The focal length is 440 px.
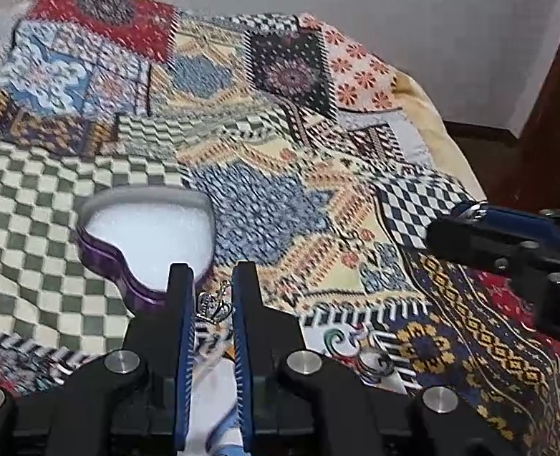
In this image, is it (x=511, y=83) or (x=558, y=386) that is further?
(x=511, y=83)

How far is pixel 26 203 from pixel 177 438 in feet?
0.93

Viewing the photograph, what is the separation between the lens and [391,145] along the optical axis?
67.3cm

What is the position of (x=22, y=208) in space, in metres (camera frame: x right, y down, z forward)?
(-0.189, -0.010, 0.286)

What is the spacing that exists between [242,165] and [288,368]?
1.117 feet

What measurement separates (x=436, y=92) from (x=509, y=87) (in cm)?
49.0

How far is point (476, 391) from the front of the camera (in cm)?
24.9

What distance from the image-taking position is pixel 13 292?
0.777 feet

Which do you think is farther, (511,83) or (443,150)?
(511,83)

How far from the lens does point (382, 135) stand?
0.69m

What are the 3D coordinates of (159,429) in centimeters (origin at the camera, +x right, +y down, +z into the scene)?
(-2.0, 3.6, 7.1)

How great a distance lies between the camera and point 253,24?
774 mm

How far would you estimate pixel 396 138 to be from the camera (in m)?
0.68

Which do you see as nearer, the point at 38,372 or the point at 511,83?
the point at 38,372

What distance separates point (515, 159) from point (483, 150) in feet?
0.62

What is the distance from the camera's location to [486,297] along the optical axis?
0.37 meters

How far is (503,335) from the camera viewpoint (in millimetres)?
317

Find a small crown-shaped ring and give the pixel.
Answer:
[213,308]
